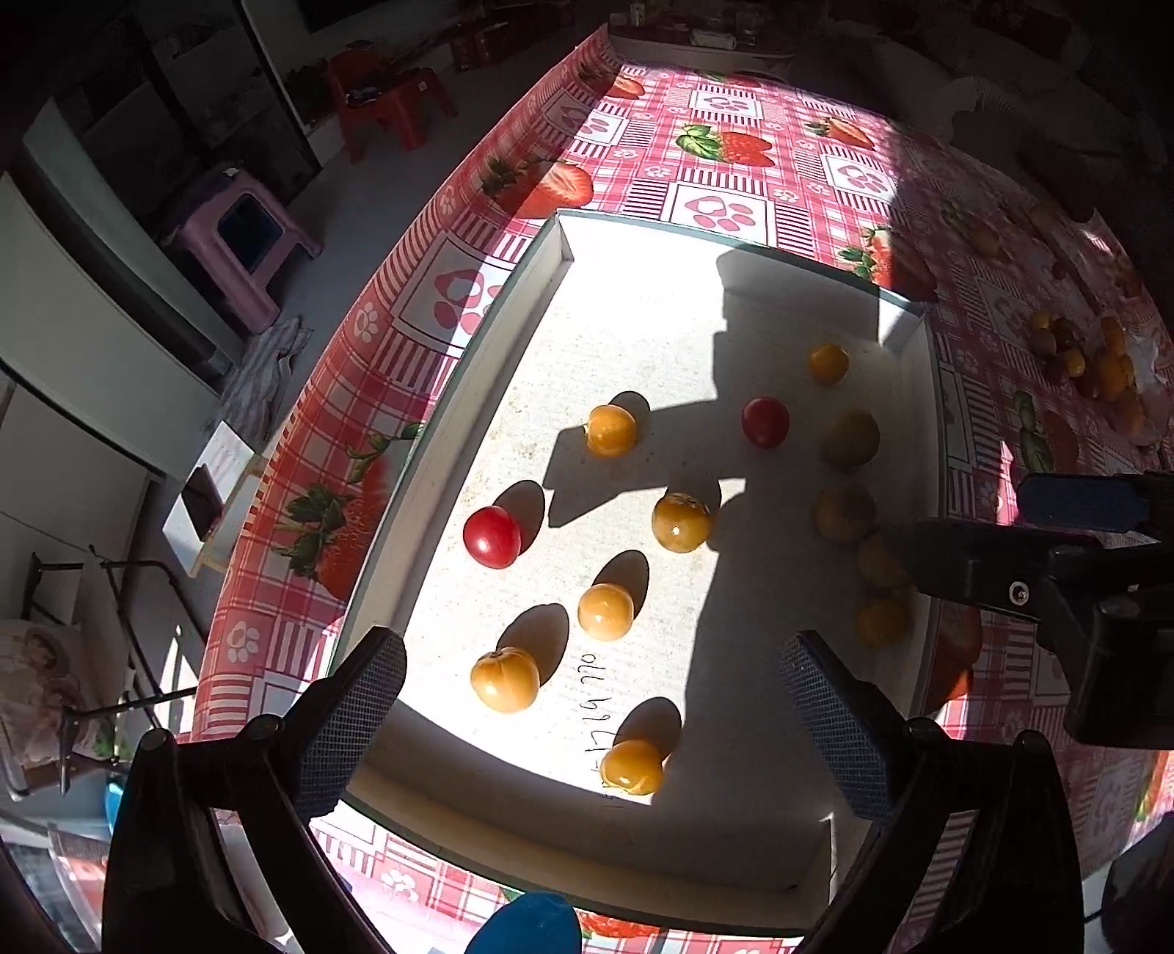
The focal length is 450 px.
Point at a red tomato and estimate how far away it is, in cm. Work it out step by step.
Pixel: (491, 531)
Opposite edges: (471, 515), (515, 559)
Span in pixels = √((515 − 471)² + (559 − 515)²) = 62 px
Real span ≈ 2.3 cm
Distance from the camera = focal length × real span ÷ span in pixels = 450 × 2.3 ÷ 62 = 16.7 cm
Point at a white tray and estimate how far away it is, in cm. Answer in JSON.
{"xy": [695, 323], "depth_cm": 20.9}
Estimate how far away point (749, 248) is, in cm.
19.0
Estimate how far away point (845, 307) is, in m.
0.194
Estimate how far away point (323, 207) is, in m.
1.204
